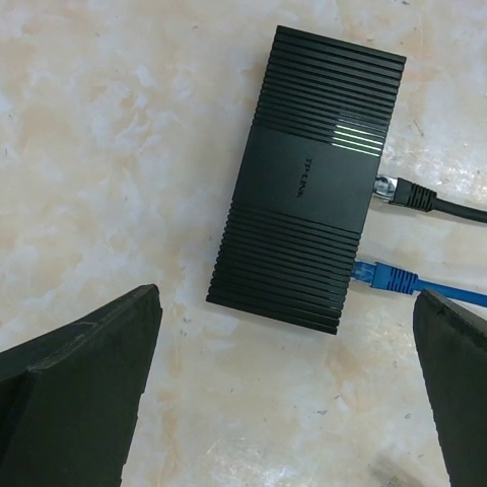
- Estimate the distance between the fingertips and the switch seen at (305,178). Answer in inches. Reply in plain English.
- The switch seen at (305,178) is 3.2 inches away.
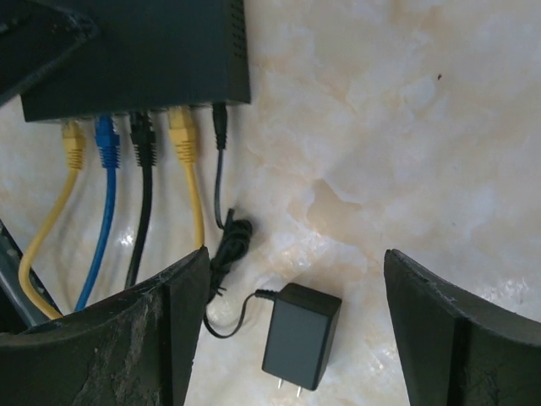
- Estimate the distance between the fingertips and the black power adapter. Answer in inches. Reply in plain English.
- The black power adapter is 2.8 inches away.
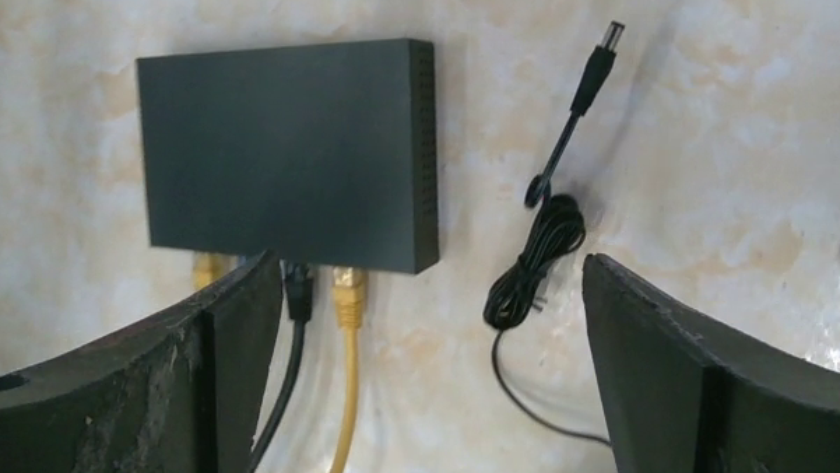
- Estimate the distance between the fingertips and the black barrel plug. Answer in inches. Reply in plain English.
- The black barrel plug is 4.6 inches away.
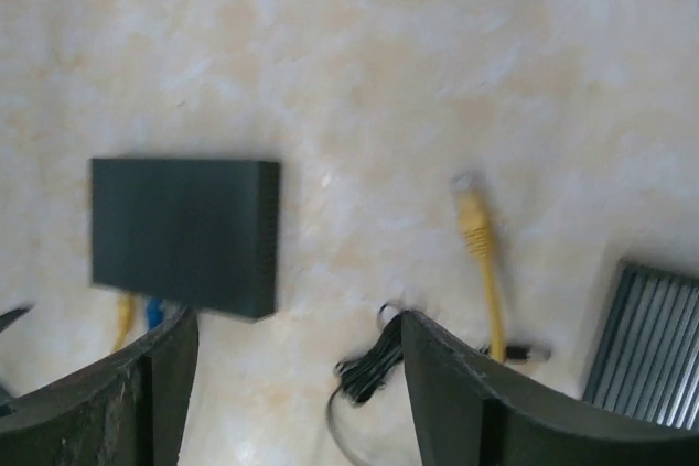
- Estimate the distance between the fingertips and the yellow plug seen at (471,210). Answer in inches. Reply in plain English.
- The yellow plug seen at (471,210) is 5.4 inches away.
